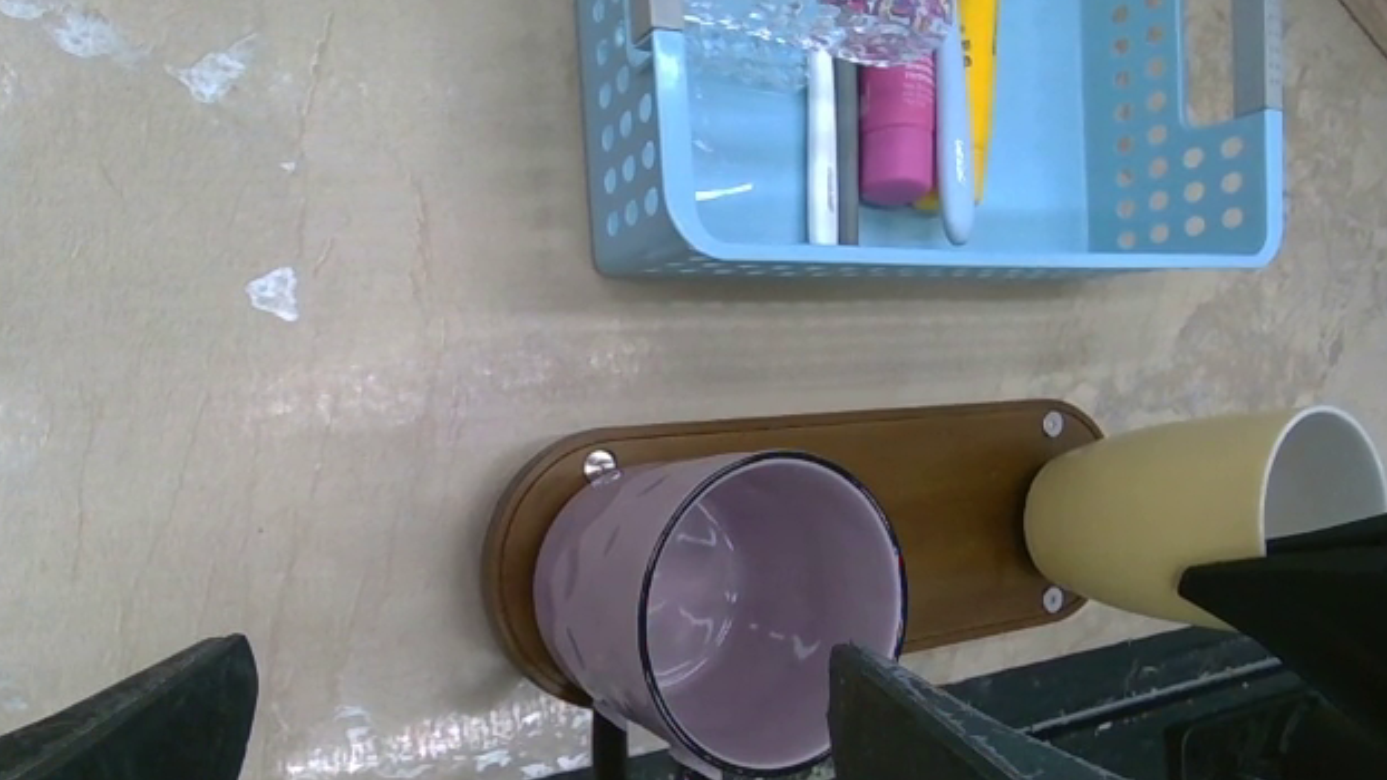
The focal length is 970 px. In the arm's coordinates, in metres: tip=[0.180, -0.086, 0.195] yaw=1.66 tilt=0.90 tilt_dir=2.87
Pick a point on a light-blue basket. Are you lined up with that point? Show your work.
Light-blue basket: at (1127, 192)
Going straight down, the gripper lands at: (329, 562)
Error right in the image ~ 0.358 m
Error up in the image ~ 0.165 m
Image right, in the arm's axes = (cos(yaw), sin(yaw)) = (cos(1.66), sin(1.66)) = (-0.089, 0.996)
Image up, in the arm's axes = (-sin(yaw), cos(yaw)) = (-0.996, -0.089)
Move = error right * image right + error up * image up = 0.358 * (-0.089, 0.996) + 0.165 * (-0.996, -0.089) = (-0.196, 0.342) m
New position = tip + move = (0.180, -0.086) + (-0.196, 0.342) = (-0.016, 0.256) m
Distance to move = sqrt((-0.196)**2 + 0.342**2) = 0.394 m
Lined up (within 0.02 m)? 0.394 >= 0.02, so no
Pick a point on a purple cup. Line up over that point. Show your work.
Purple cup: at (721, 560)
Going straight down, the gripper lands at: (329, 562)
Error right in the image ~ 0.132 m
Error up in the image ~ 0.000 m
Image right, in the arm's axes = (cos(yaw), sin(yaw)) = (cos(1.66), sin(1.66)) = (-0.089, 0.996)
Image up, in the arm's axes = (-sin(yaw), cos(yaw)) = (-0.996, -0.089)
Move = error right * image right + error up * image up = 0.132 * (-0.089, 0.996) + 0.000 * (-0.996, -0.089) = (-0.012, 0.131) m
New position = tip + move = (0.180, -0.086) + (-0.012, 0.131) = (0.168, 0.045) m
Distance to move = sqrt((-0.012)**2 + 0.131**2) = 0.132 m
Lined up before moving (within 0.02 m)? 0.132 >= 0.02, so no
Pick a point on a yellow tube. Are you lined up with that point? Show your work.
Yellow tube: at (984, 54)
Going straight down, the gripper lands at: (329, 562)
Error right in the image ~ 0.254 m
Error up in the image ~ 0.203 m
Image right, in the arm's axes = (cos(yaw), sin(yaw)) = (cos(1.66), sin(1.66)) = (-0.089, 0.996)
Image up, in the arm's axes = (-sin(yaw), cos(yaw)) = (-0.996, -0.089)
Move = error right * image right + error up * image up = 0.254 * (-0.089, 0.996) + 0.203 * (-0.996, -0.089) = (-0.225, 0.235) m
New position = tip + move = (0.180, -0.086) + (-0.225, 0.235) = (-0.045, 0.149) m
Distance to move = sqrt((-0.225)**2 + 0.235**2) = 0.325 m
Lined up (within 0.02 m)? 0.325 >= 0.02, so no
